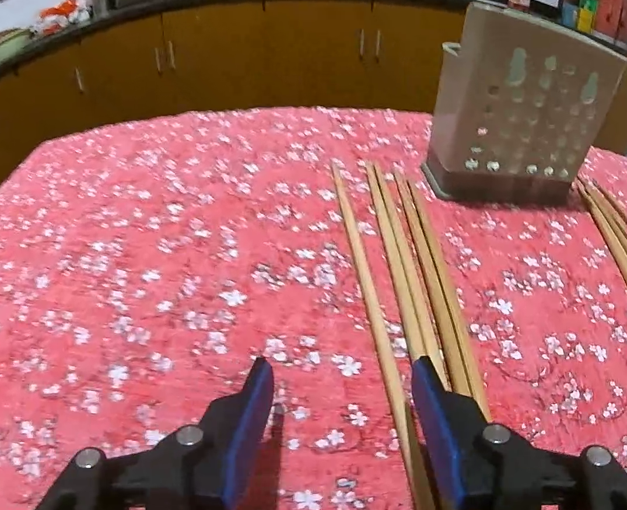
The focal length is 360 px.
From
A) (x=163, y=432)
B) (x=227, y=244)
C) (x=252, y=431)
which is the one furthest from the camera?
(x=227, y=244)

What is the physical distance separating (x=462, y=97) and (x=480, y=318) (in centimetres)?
13.7

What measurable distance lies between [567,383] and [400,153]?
0.746ft

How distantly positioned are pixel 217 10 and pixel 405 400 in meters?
1.352

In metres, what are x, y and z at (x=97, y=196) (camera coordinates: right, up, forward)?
(-0.185, 0.052, 0.263)

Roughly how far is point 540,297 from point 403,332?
9.2 cm

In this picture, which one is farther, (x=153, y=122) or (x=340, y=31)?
(x=340, y=31)

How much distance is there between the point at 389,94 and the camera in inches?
51.06

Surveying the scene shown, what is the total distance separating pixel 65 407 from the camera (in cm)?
13.5

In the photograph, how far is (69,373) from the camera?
149mm

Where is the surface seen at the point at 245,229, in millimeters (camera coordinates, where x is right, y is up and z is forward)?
(-44, 16, 226)

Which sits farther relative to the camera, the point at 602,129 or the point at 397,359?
the point at 602,129

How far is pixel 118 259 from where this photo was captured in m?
0.208

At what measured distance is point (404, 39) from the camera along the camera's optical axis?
1.137 metres

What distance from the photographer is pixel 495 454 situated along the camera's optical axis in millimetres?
64

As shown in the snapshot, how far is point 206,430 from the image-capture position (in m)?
0.078

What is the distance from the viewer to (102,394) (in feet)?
0.467

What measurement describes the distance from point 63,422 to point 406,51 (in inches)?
55.91

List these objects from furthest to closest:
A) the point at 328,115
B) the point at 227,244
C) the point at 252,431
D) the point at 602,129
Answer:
the point at 602,129 → the point at 328,115 → the point at 227,244 → the point at 252,431

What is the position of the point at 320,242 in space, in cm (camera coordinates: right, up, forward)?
(0.4, 0.8, 21.7)

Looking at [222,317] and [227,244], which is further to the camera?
[227,244]

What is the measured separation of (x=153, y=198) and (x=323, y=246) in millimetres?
142

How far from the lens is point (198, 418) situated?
13.7cm
